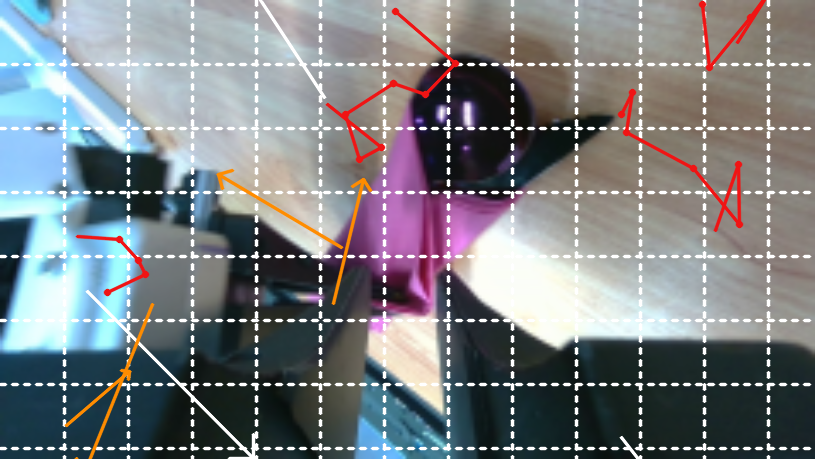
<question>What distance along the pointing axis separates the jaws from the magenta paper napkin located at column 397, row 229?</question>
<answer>Around 3.6 cm forward.</answer>
